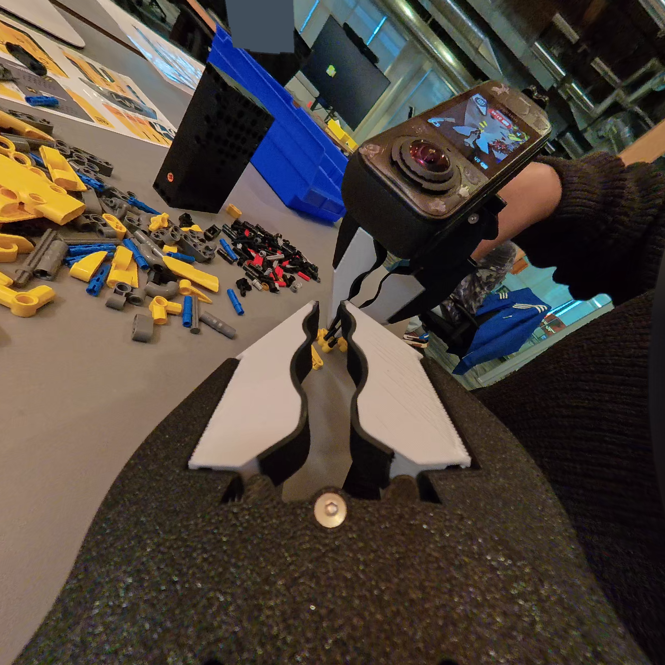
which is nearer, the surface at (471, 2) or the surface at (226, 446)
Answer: Pretty sure it's the surface at (226, 446).
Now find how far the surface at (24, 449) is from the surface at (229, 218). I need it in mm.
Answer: Close to 259 mm.
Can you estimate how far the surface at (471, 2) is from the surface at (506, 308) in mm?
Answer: Roughly 4111 mm.
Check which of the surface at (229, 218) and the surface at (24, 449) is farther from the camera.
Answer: The surface at (229, 218) is the farther one.
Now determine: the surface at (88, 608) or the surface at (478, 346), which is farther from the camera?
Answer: The surface at (478, 346) lies farther out.
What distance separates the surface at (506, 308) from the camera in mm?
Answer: I'd say 1994 mm.
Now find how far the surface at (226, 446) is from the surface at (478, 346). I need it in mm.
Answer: Just about 2174 mm.
